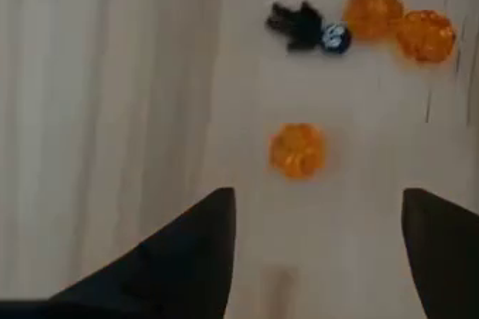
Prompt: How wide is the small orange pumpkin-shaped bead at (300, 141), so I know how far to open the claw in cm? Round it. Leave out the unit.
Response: 2

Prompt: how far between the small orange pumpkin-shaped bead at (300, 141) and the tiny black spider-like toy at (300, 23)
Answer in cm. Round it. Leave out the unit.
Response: 5

